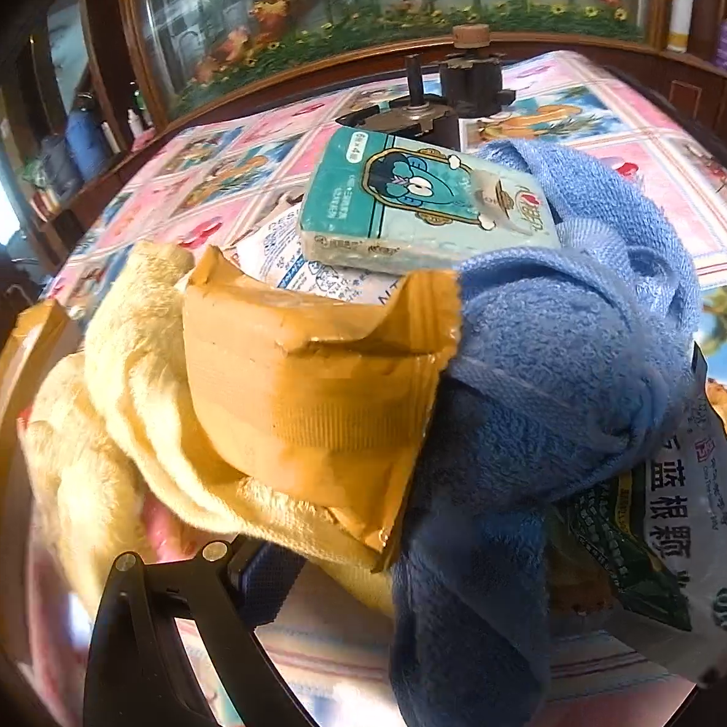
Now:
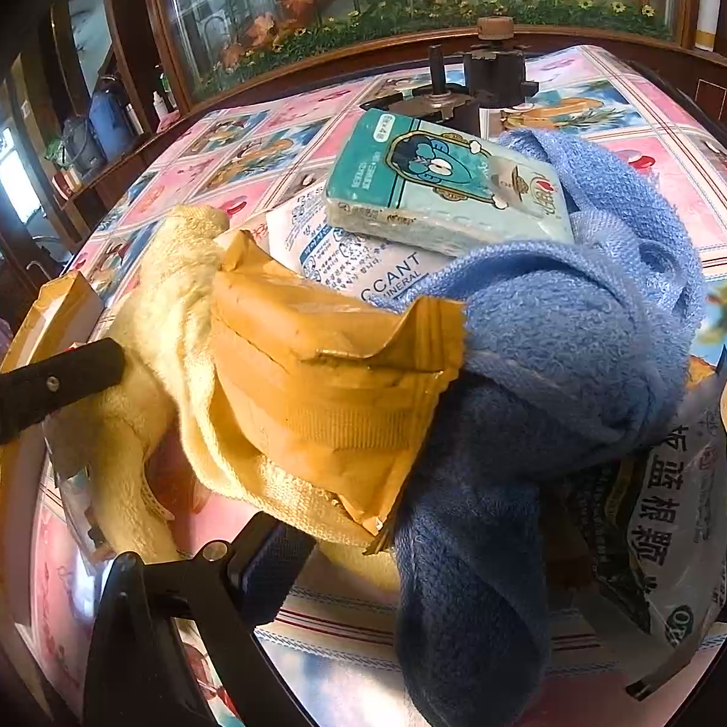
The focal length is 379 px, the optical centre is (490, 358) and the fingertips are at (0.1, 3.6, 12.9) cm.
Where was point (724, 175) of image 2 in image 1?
[709, 179]
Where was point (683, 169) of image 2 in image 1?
[667, 175]
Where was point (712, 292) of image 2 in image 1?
[705, 302]
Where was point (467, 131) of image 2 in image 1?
[445, 145]
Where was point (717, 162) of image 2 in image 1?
[701, 166]
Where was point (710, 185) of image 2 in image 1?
[696, 190]
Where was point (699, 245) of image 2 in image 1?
[689, 250]
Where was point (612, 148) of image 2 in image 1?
[594, 155]
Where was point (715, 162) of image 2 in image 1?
[699, 166]
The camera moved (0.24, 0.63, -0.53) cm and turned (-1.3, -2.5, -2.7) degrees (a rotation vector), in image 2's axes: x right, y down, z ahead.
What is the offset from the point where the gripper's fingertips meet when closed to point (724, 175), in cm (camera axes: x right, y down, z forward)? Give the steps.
Match in image 1: (709, 179)
Lens distortion: too large to triangulate
Depth by eye: about 18.8 cm
Right of the camera: about 15.0 cm
Down from the camera: about -11.8 cm
Offset = (right, down, depth) - fingertips = (15.0, -11.8, 18.8) - (0.1, 3.6, 12.9) = (14.9, -15.4, 5.9) cm
Is that point where the fingertips would close? no
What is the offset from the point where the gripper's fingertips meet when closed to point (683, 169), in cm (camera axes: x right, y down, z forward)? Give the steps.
Match in image 1: (667, 175)
Lens distortion: too large to triangulate
Depth by eye: about 19.7 cm
Right of the camera: about 12.3 cm
Down from the camera: about -12.1 cm
Offset = (right, down, depth) - fingertips = (12.3, -12.1, 19.7) - (0.1, 3.6, 12.9) = (12.2, -15.7, 6.8) cm
Is that point where the fingertips would close? no
